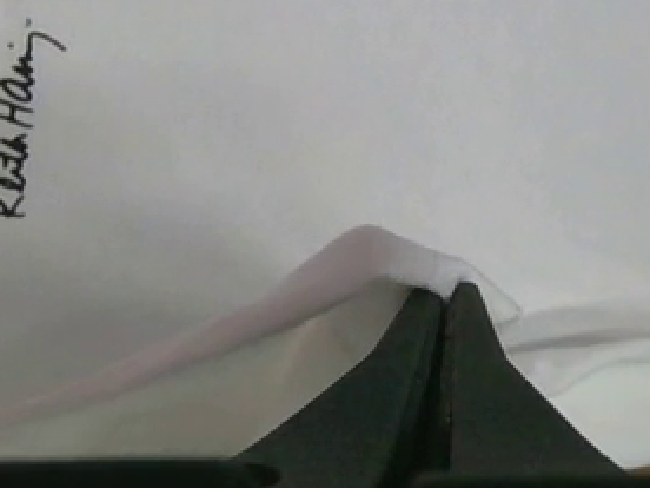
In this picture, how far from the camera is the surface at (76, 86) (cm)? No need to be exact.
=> Approximately 32 centimeters.
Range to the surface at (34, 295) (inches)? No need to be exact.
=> Looks like 13 inches.
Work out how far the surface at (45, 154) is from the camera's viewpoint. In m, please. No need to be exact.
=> Its depth is about 0.32 meters.
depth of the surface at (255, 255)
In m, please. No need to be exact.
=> Close to 0.36 meters.
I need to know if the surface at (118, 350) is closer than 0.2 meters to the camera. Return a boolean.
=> False
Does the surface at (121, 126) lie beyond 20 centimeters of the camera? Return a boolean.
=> True
